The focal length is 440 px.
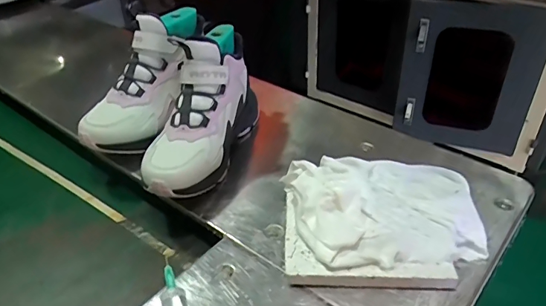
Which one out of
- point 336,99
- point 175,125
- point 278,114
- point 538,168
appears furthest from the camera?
point 336,99

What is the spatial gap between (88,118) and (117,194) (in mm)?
106

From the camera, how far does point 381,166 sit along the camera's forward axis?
1.705ft

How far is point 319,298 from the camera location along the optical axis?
0.417m

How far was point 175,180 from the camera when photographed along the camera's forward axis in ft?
1.589

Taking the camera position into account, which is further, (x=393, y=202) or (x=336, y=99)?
(x=336, y=99)

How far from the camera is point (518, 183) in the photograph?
0.537 metres

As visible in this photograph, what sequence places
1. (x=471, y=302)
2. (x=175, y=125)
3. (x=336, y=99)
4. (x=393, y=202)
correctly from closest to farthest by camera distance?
(x=471, y=302) → (x=393, y=202) → (x=175, y=125) → (x=336, y=99)

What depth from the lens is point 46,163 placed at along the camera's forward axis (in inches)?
25.75

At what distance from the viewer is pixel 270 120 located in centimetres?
67.7

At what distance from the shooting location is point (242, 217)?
506 millimetres

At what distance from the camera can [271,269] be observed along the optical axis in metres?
0.443

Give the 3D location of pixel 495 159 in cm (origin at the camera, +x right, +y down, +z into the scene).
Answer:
(84.2, 2.4, 167.8)

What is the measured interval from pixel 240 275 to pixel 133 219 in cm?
18.7

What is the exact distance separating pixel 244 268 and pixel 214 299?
0.044 metres

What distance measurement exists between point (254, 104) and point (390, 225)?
27.8cm

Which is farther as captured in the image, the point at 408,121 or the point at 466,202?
the point at 408,121

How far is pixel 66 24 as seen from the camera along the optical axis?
1.080 metres

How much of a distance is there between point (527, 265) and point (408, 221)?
1310 mm

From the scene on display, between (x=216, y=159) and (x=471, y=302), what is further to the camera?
(x=216, y=159)

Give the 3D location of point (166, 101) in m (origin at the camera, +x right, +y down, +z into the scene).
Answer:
(-0.148, -0.072, 0.615)

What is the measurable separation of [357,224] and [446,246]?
91 millimetres

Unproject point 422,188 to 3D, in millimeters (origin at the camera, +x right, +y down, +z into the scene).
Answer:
(170, 40, 506)
